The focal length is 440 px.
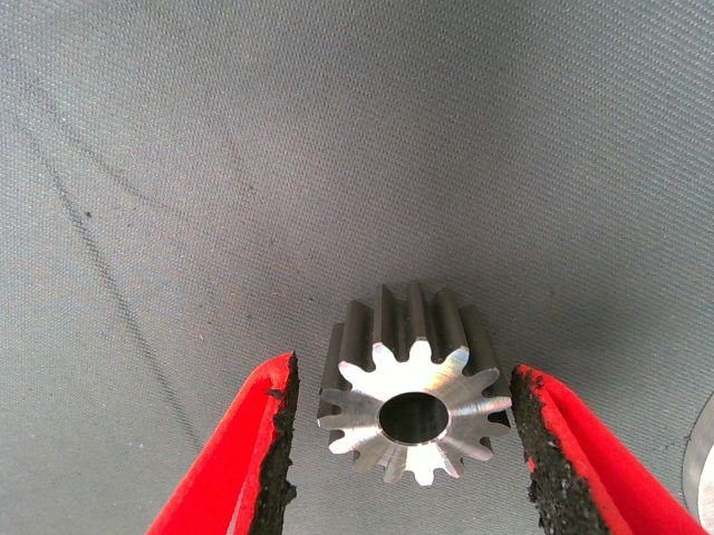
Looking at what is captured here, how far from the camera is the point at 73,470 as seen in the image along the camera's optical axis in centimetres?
14.7

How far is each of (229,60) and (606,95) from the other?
0.08 m

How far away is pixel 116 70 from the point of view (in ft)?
0.29

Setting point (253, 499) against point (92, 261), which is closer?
point (253, 499)

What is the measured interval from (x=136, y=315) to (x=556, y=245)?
109 millimetres

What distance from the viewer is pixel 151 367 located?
12.4 cm

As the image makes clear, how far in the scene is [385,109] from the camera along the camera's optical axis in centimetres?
9.1

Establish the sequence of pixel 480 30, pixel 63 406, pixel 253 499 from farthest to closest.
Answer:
pixel 63 406, pixel 480 30, pixel 253 499

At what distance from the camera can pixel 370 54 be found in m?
0.09

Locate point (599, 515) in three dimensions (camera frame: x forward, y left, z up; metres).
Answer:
(0.061, -0.033, -0.034)

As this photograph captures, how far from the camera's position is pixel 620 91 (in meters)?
0.09

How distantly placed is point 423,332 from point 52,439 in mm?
133

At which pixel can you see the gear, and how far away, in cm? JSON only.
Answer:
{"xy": [414, 386], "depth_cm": 8.4}

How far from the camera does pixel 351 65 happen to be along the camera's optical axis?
87 millimetres

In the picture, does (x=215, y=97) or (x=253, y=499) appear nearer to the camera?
(x=253, y=499)

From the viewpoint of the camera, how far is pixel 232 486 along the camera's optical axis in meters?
0.06

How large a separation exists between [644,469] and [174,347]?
0.362 feet

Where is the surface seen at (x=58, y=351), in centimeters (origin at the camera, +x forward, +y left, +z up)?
(12.3, 8.7, -2.2)
